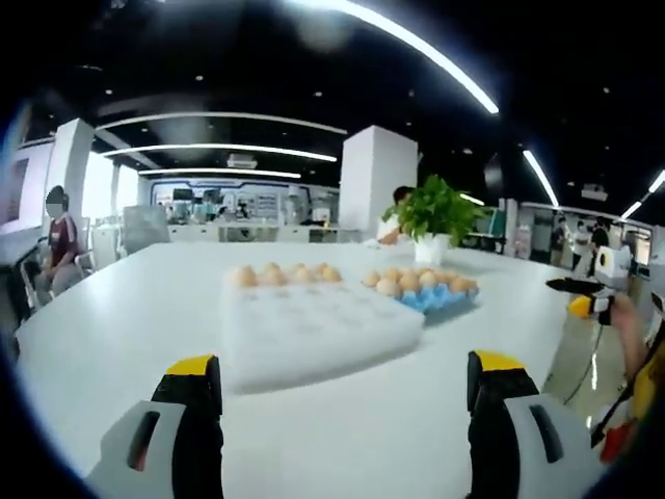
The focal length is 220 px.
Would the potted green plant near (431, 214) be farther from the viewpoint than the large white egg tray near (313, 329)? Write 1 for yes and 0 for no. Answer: 1
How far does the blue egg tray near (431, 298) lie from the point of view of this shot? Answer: Roughly 0.345 m.
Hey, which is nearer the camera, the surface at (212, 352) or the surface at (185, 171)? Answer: The surface at (212, 352).
